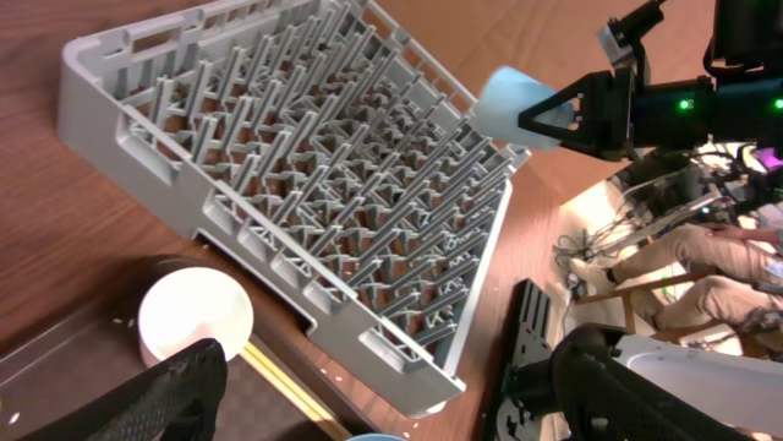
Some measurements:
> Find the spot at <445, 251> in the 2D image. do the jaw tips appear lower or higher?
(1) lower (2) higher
(1) lower
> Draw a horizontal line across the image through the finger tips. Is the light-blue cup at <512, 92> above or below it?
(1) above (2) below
(1) above
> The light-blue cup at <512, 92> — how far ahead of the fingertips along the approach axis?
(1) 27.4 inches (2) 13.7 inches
(2) 13.7 inches
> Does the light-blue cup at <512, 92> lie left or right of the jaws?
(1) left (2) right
(2) right
